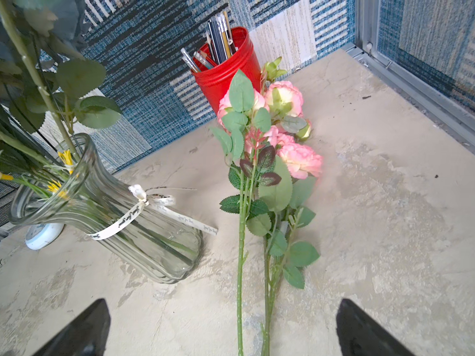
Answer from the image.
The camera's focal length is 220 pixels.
### Which way would you flick the flower stem at (7, 19), left or right from the camera's view, to widen its gap to the vase at (157, 243)?
left

### If the vase at (157, 243) is tapped gently on its left side as the camera sees it, so it shifts a bit, are the flower stem at (7, 19) and the vase at (157, 243) closer together or further apart afterwards?
further apart

### Scanning the photo from top to bottom, which of the vase at (157, 243) or the flower stem at (7, 19) would you reach last?
the vase

### Suppose a depth sensor read the flower stem at (7, 19) as exactly as far away as the vase at (157, 243), and the reading for the vase at (157, 243) was accurate. Was the reading for the flower stem at (7, 19) too low or too high?
too high

